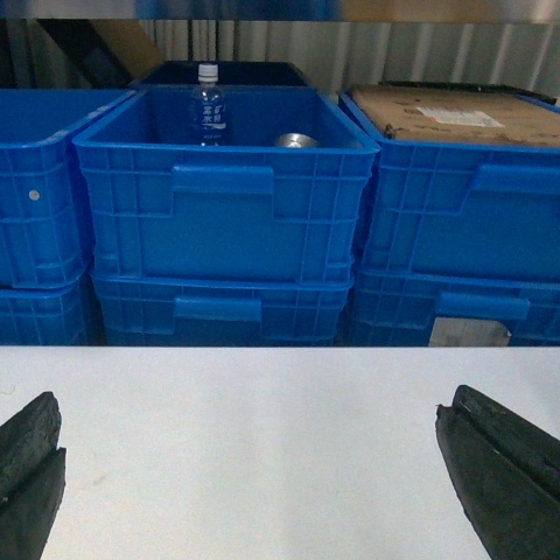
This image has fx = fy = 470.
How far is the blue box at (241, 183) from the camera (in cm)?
48.9
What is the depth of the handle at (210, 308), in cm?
54.7
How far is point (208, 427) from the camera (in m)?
0.426
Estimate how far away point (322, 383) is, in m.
0.477
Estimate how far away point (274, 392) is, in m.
0.465
